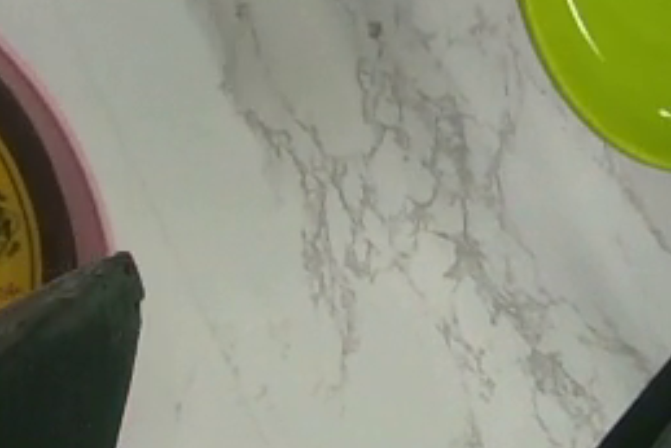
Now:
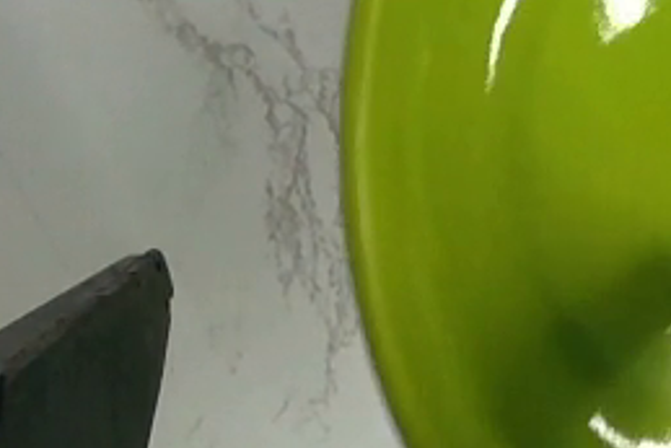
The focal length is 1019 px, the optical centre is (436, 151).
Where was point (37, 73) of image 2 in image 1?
[163, 133]
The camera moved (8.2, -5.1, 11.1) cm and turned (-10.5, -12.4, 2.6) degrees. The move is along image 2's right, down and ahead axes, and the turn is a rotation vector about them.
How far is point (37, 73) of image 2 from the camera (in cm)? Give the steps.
Match in image 1: (163, 133)
Lens distortion: small
With the camera's turn undone = (163, 133) rotated by (10.5, 12.4, -2.6) degrees = (383, -46)
Disparity in x = 383 − 37 = 346 px
Pixels from centre = 383 − 436 = -53 px
Depth = (focal length × move right − pixels from centre × move ahead) / disparity = (1019 × 8.2 − (-53) × 11.1) / 346 = (8355.8 − (-588.3)) / 346 = 8944.1 / 346 = 25.9 cm
